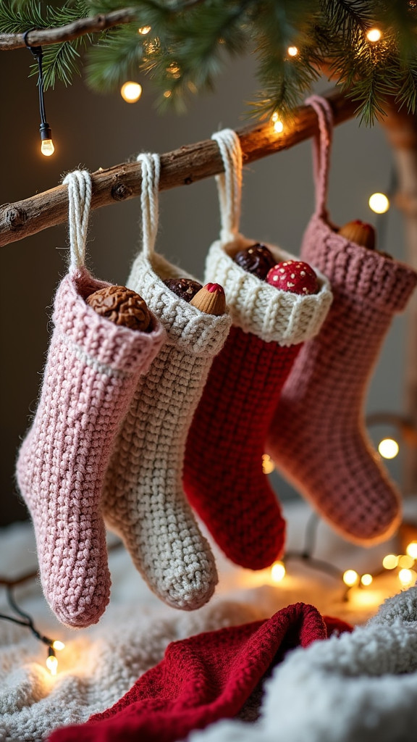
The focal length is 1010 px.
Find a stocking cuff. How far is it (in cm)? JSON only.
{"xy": [266, 298], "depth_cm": 53.3}
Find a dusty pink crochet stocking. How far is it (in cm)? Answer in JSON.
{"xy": [80, 431], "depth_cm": 49.7}
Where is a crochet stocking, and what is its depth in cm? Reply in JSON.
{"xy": [163, 433], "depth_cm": 53.1}
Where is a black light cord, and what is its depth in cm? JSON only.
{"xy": [40, 90], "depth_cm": 52.4}
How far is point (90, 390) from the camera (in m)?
0.486
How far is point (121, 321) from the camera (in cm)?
47.8
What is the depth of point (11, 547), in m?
0.777
